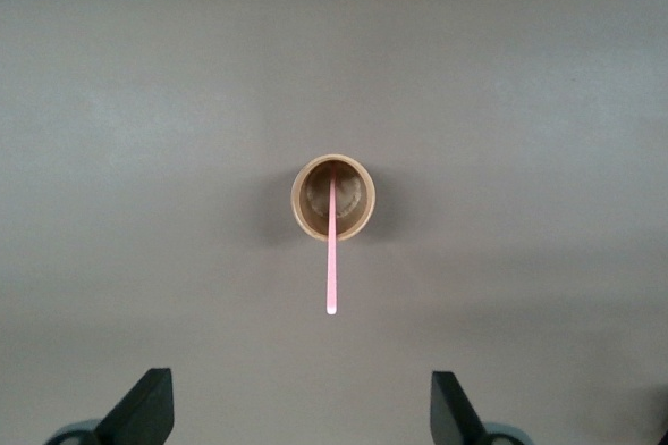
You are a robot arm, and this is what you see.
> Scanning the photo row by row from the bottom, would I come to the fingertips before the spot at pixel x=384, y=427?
No
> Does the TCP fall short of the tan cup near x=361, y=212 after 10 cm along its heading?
Yes
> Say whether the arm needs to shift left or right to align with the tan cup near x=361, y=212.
right
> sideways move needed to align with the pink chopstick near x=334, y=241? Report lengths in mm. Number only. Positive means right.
12
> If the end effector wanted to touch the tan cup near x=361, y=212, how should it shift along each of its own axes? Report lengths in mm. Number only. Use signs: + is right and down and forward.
(40, -34, 295)
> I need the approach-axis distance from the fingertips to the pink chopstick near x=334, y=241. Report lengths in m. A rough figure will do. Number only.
0.25
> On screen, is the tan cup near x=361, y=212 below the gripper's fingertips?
No
